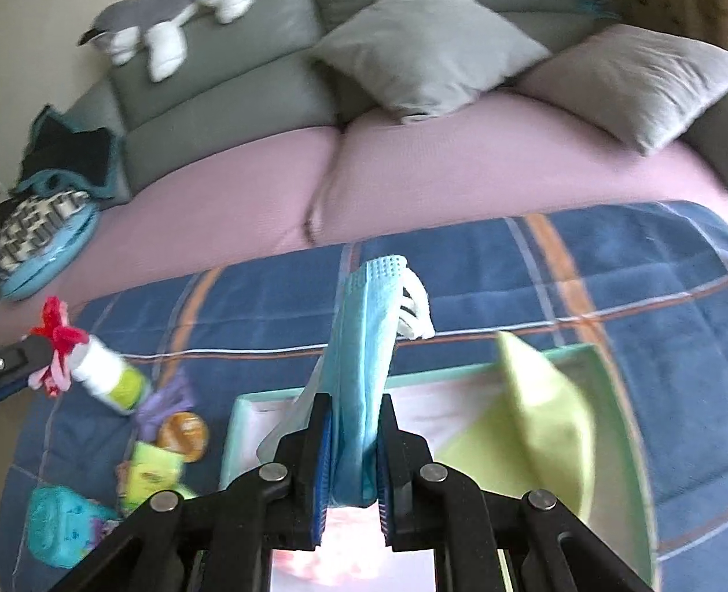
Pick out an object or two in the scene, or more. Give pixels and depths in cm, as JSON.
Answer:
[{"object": "yellow-green cloth", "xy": [543, 423], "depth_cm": 20.5}, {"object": "folded blue face mask", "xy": [368, 341], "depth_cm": 11.2}, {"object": "pale green tray", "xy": [619, 425], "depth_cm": 19.0}]

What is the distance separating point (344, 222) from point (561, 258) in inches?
11.70

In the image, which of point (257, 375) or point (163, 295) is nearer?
point (257, 375)

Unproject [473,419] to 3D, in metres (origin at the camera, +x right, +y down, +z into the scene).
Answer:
(0.082, 0.091, 0.246)

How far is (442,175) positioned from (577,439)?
0.40 metres

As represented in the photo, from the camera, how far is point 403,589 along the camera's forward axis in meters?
0.17

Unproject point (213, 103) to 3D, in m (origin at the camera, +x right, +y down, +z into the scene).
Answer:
(-0.424, -0.562, 0.854)

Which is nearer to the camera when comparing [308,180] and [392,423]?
[392,423]

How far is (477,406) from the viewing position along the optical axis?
0.25 metres

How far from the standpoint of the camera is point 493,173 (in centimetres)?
46.2

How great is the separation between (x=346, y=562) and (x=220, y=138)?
3.336 feet

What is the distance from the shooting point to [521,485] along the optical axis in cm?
20.2

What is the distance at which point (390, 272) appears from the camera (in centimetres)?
11.9

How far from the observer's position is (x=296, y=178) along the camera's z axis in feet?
2.17

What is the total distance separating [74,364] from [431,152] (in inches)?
22.55

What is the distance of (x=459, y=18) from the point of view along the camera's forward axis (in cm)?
57.1

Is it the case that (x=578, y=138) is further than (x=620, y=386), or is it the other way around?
(x=578, y=138)

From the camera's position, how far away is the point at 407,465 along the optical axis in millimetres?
83
